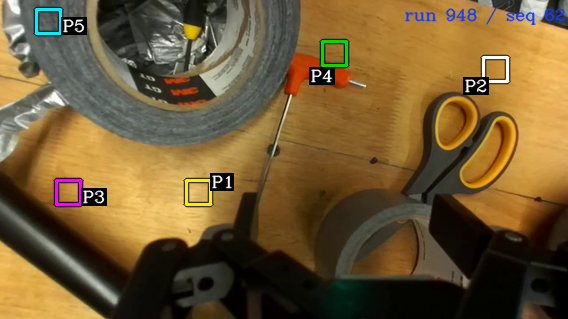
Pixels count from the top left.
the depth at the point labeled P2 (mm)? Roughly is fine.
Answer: about 263 millimetres
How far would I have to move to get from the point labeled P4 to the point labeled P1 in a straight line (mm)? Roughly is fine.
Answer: about 145 millimetres
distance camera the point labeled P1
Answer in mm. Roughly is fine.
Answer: about 235 millimetres
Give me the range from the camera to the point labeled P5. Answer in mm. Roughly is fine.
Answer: about 130 millimetres
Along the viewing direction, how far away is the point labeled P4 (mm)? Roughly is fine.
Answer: about 246 millimetres
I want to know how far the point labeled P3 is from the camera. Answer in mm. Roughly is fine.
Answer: about 224 millimetres
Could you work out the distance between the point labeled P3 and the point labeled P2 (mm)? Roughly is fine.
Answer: about 335 millimetres
